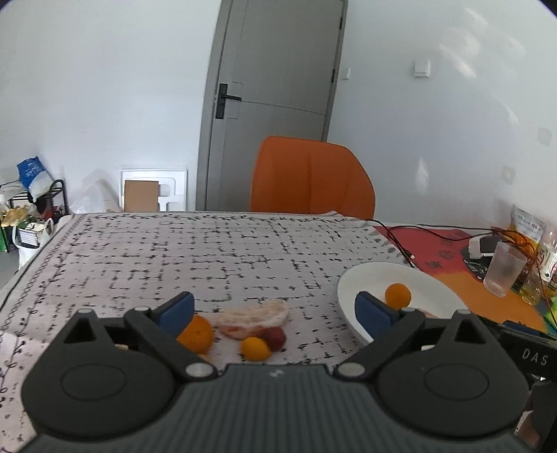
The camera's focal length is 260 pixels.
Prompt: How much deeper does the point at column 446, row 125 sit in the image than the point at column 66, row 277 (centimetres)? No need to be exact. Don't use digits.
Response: Fifty-three centimetres.

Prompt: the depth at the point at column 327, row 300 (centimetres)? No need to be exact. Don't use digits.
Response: Thirty-three centimetres.

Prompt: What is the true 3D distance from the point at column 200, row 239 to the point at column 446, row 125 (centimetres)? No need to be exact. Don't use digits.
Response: Ninety-nine centimetres.

